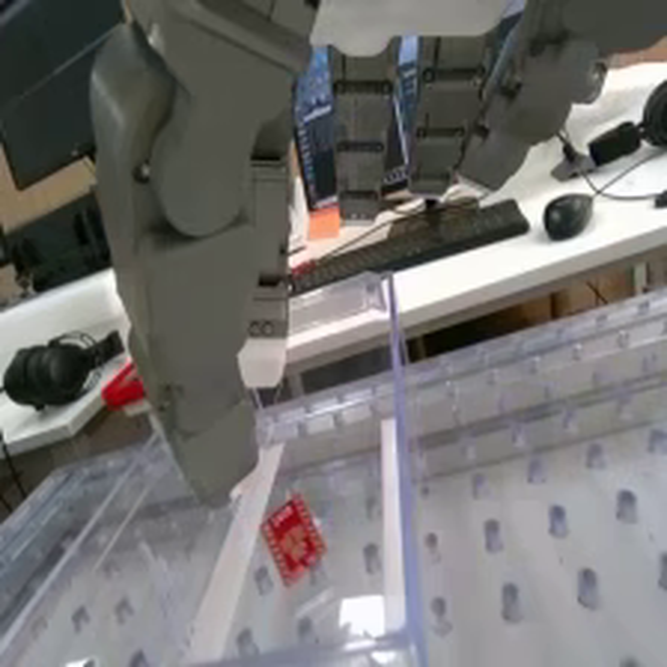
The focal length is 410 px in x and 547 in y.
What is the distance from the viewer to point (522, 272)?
54.1 cm

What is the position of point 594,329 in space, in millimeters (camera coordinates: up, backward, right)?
(1, -251, 159)

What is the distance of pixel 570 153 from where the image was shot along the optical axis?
2.915ft

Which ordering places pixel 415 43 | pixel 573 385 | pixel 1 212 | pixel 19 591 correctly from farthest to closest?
pixel 1 212 → pixel 415 43 → pixel 19 591 → pixel 573 385

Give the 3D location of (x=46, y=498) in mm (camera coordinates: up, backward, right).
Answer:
(-94, -304, -219)

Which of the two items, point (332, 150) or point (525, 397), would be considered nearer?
point (525, 397)

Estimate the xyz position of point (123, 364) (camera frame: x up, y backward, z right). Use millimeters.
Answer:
(-49, -813, -429)

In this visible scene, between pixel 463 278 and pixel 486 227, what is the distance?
15.4 centimetres

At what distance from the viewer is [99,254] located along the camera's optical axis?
961mm

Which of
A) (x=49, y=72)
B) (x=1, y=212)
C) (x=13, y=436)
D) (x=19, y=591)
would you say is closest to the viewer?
(x=19, y=591)

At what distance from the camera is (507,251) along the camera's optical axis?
62.3 centimetres

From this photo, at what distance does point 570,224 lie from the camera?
57.3 centimetres

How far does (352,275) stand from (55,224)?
78.8cm

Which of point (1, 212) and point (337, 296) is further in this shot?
point (1, 212)

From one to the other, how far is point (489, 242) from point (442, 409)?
19.73 inches

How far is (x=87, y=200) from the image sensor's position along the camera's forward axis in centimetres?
93.9

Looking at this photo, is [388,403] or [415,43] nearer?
[388,403]

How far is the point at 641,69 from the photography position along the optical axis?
87.3 cm

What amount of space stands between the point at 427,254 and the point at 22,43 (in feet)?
3.737

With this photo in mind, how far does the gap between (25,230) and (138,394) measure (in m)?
0.743

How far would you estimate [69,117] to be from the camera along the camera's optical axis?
3.486ft

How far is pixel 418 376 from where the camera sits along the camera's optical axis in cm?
27.5

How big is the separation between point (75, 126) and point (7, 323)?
16.44 inches
